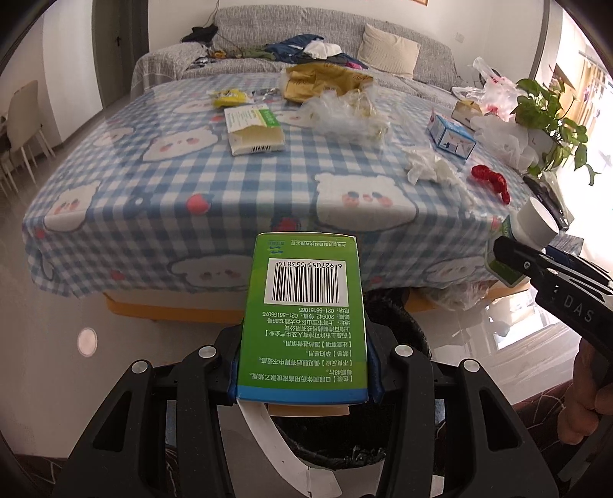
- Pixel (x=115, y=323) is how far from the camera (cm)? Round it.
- About 51 centimetres from the camera.
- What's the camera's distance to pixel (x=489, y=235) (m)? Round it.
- Around 0.24 metres.
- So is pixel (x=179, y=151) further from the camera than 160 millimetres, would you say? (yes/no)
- Yes
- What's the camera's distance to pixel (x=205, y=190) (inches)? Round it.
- Close to 8 inches.
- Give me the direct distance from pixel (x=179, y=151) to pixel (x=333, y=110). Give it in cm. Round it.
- My estimate is 18 centimetres.
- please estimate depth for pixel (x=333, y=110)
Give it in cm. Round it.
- Depth: 23 centimetres.
